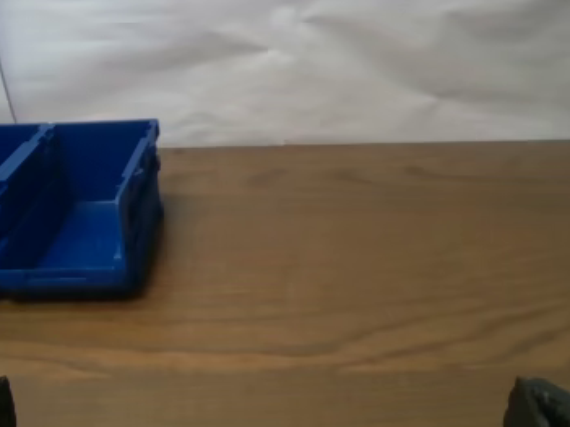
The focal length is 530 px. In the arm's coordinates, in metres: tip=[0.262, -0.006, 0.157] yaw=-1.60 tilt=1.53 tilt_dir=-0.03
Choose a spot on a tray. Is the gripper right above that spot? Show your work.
Tray: pixel (75, 219)
Spot straight below the gripper: below the image
Error right in the image ≈ -0.182 m
Error up in the image ≈ 0.338 m
Image right, in the arm's axes = (cos(yaw), sin(yaw)) = (cos(-1.60), sin(-1.60)) = (-0.029, -1.000)
Image up, in the arm's axes = (-sin(yaw), cos(yaw)) = (1.000, -0.029)
Move = error right × image right + error up × image up = -0.182 × (-0.029, -1.000) + 0.338 × (1.000, -0.029) = (0.343, 0.172) m
New position = tip + move = (0.262, -0.006) + (0.343, 0.172) = (0.605, 0.166) m
Length of the move = √(0.343² + 0.172²) = 0.384 m
Lined up (within 0.02 m)? 0.384 ≥ 0.02, so no
